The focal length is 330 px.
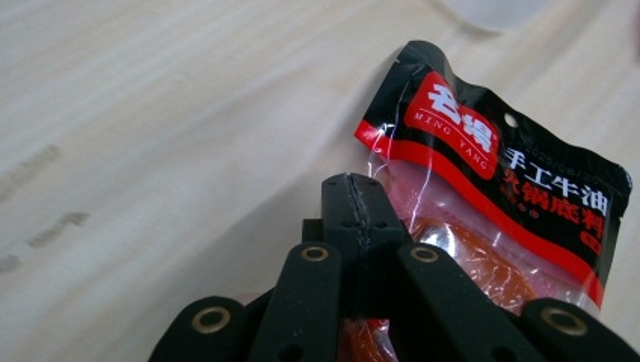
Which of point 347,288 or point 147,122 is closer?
point 347,288

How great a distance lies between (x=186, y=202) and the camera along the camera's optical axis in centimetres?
12.2

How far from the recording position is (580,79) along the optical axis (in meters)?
0.164

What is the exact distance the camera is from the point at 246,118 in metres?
0.135

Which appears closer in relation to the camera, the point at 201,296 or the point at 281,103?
the point at 201,296

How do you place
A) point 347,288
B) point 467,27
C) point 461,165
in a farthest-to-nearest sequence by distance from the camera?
point 467,27 > point 461,165 > point 347,288

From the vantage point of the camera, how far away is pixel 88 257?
0.113 meters

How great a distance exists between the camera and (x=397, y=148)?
108 millimetres

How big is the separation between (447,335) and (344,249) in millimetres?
31

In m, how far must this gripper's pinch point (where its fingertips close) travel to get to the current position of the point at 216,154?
0.056

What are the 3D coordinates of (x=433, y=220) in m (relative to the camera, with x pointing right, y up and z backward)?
(0.036, -0.013, -0.103)

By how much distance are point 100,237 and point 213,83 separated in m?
0.073

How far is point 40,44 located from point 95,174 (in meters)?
0.063

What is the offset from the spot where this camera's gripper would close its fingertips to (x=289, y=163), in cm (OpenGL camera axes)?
(-2.2, 1.5, -1.8)

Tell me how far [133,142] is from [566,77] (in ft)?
0.667

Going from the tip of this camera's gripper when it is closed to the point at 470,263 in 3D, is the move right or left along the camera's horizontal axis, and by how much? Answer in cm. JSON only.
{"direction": "right", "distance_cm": 3.6}

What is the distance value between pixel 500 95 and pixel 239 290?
5.69 inches

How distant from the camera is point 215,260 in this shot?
0.118m

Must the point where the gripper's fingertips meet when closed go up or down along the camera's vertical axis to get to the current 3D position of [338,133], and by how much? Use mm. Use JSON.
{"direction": "up", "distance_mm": 28}

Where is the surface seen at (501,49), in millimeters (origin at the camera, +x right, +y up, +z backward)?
(91, 66, -163)

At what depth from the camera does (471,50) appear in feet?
0.525

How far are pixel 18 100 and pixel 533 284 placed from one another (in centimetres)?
19.6

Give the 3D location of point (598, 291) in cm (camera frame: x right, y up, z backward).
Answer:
(9.4, -3.7, -11.0)

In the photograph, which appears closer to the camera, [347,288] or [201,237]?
[347,288]

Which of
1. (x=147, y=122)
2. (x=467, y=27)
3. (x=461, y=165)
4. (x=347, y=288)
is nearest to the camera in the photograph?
(x=347, y=288)

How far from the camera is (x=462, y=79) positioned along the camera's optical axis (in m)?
0.154

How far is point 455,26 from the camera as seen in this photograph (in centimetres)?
16.3
